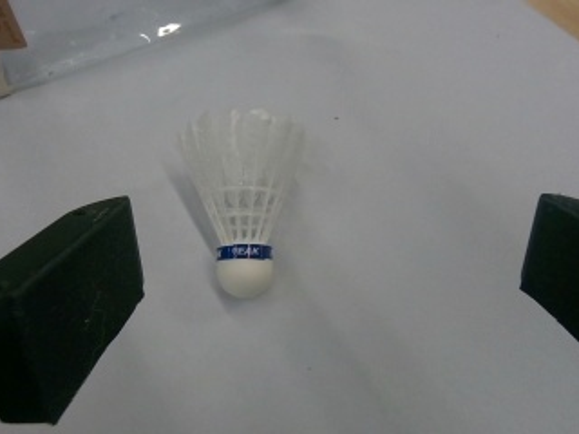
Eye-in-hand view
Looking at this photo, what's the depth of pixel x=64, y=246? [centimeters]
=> 7 centimeters
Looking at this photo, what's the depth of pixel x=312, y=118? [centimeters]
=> 24 centimeters
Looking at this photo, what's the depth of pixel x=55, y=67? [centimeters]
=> 26 centimeters
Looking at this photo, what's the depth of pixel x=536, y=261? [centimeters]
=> 8 centimeters
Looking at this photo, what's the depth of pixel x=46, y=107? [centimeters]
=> 24 centimeters
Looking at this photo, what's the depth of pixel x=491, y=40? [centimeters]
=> 28 centimeters
